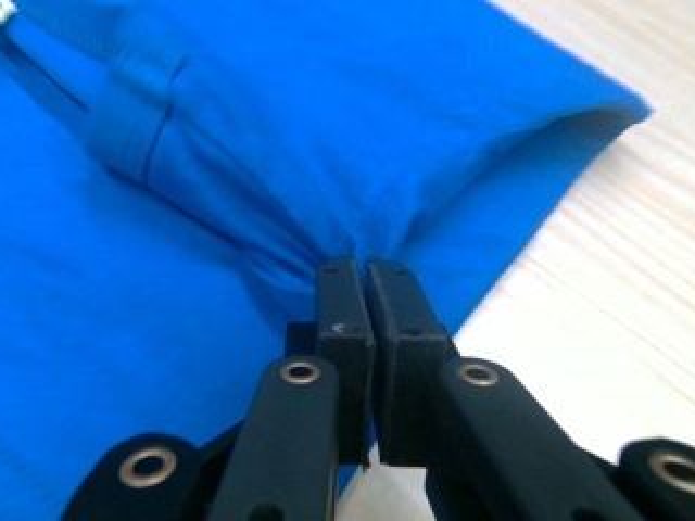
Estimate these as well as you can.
The distance between the lens and the spot at column 300, row 341 is 8.3 centimetres.
The spot at column 452, row 315 has a depth from the camera of 12.1 centimetres.
The estimated depth of the spot at column 40, row 105 from the camera is 12.8 centimetres.
For the spot at column 455, row 335 versus the spot at column 394, row 385, the deeper object is the spot at column 455, row 335.
Looking at the spot at column 567, row 320 and the spot at column 5, row 433, the one further back is the spot at column 567, row 320.
The direct distance between the spot at column 300, row 341 and the spot at column 40, row 105 works out to 10.8 centimetres.
